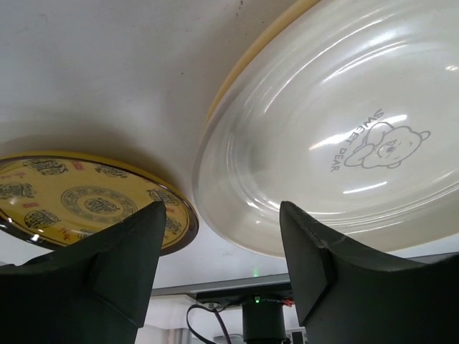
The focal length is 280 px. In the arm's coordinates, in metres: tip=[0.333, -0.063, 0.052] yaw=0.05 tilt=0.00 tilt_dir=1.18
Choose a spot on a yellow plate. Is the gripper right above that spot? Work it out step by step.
Yellow plate: at (61, 197)
Where the gripper would land: (220, 200)
Error right in the picture ~ -0.117 m
Error up in the picture ~ -0.039 m
Picture right, in the arm's axes = (cos(yaw), sin(yaw)) = (cos(0.05), sin(0.05)) = (0.999, 0.050)
Picture up, in the arm's axes = (-sin(yaw), cos(yaw)) = (-0.050, 0.999)
Move = error right * picture right + error up * picture up = -0.117 * (0.999, 0.050) + (-0.039) * (-0.050, 0.999) = (-0.115, -0.045) m
Target = tip + move = (0.333, -0.063) + (-0.115, -0.045) = (0.218, -0.108) m
Distance to move = sqrt((-0.115)**2 + (-0.045)**2) = 0.123 m
Lined up (within 0.02 m)? 0.123 >= 0.02, so no
